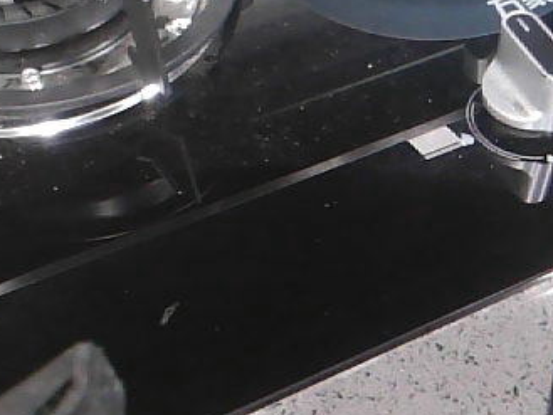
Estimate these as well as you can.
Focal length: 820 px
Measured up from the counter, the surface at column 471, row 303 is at 0 mm.
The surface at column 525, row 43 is 39 mm above the counter.
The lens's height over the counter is 259 mm.
